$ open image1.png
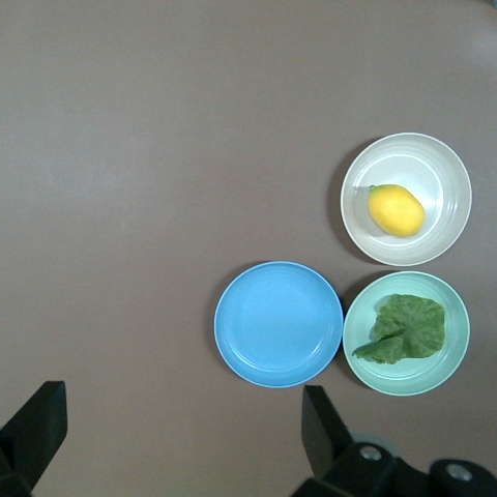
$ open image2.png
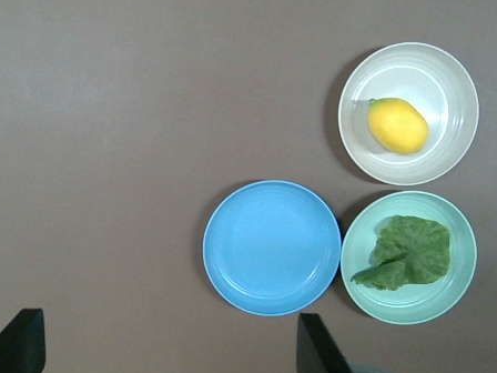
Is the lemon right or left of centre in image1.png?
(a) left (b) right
(b)
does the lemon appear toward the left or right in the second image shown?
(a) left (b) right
(b)
